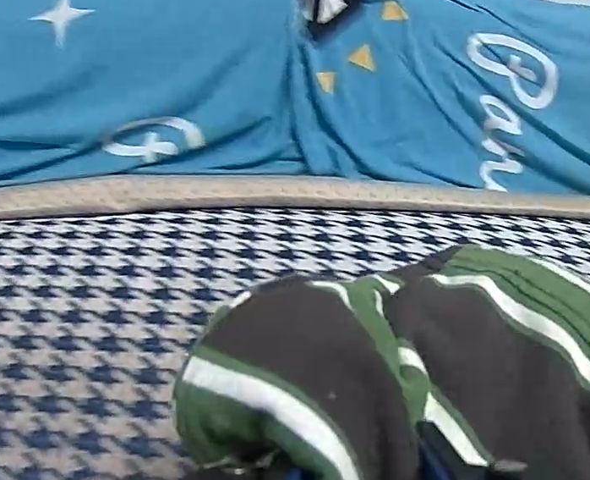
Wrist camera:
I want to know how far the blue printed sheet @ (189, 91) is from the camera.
46.2 cm.
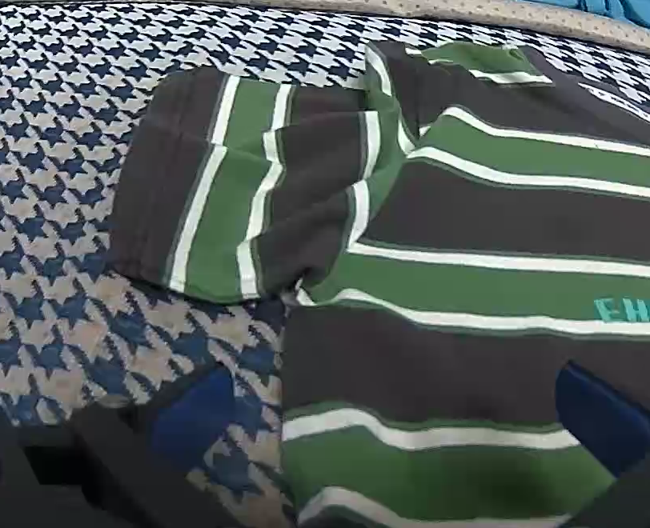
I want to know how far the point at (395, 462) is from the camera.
17.5 cm.
